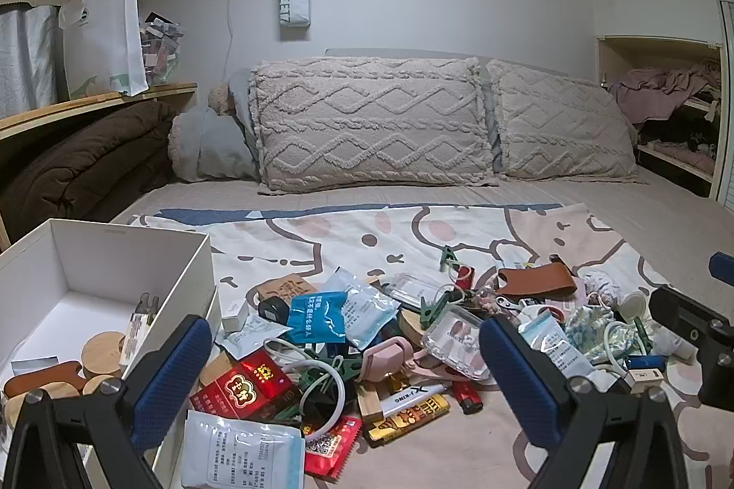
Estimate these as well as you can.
How much is the width of the blue pouch @ (x=315, y=318) in m?
=> roughly 0.059 m
The brown leather pouch @ (x=552, y=278) or the red carton @ (x=254, y=391): which one is farther away from the camera?
=> the brown leather pouch
